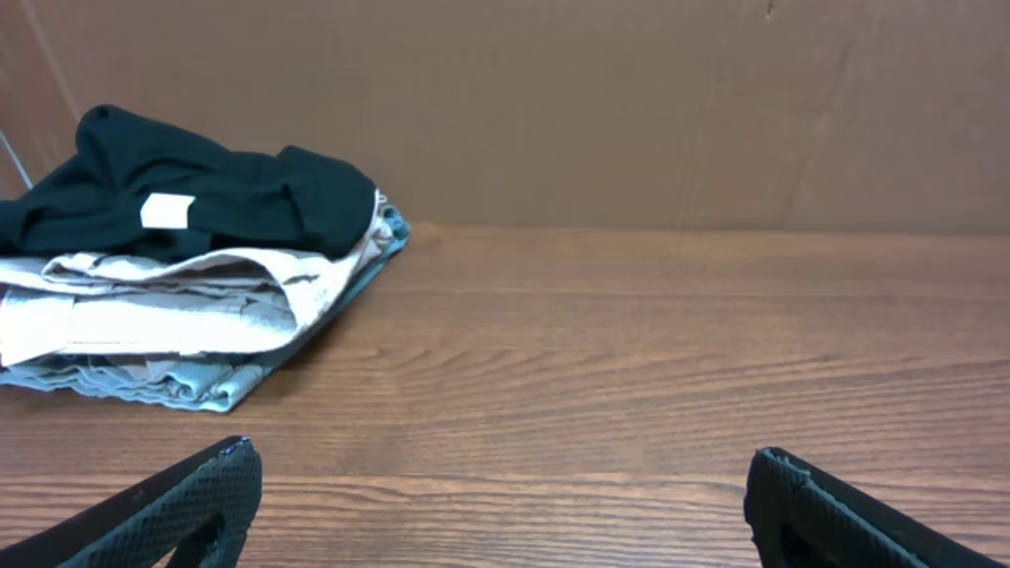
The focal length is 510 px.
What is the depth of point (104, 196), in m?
0.39
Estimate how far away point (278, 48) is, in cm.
50.2
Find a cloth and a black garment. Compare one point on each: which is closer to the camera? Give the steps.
Cloth: pixel (187, 384), depth ~ 32.6 cm
Black garment: pixel (292, 199), depth ~ 38.7 cm
Depths: 32.6 < 38.7
Closer: cloth
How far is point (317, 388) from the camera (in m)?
0.36
